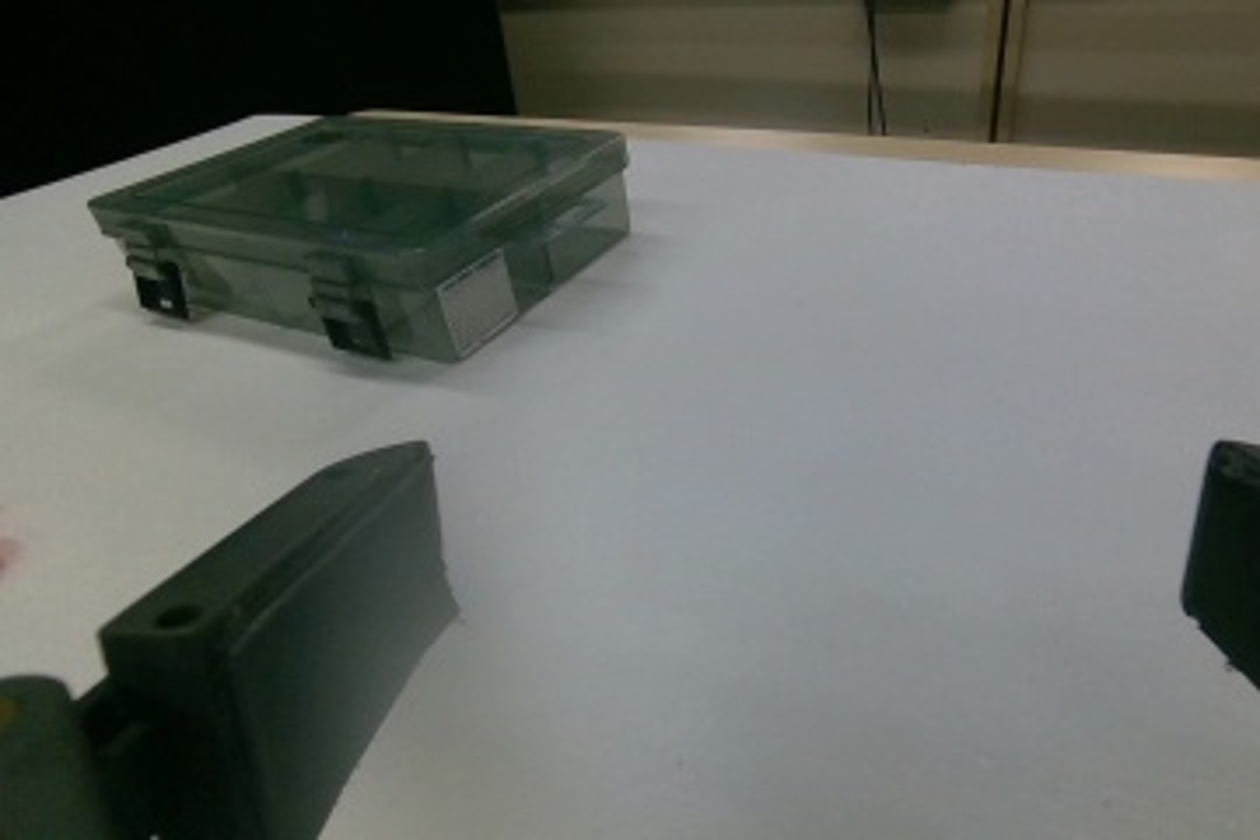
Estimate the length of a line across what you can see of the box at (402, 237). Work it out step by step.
True span ≈ 21.6 cm
Opposite edges: (98, 221), (605, 249)
Apparent span = sqrt((605 - 98)^2 + (249 - 221)^2) = 508 px
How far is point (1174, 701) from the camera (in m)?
0.15
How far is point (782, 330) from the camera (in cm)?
28.0
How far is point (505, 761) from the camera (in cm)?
15.4
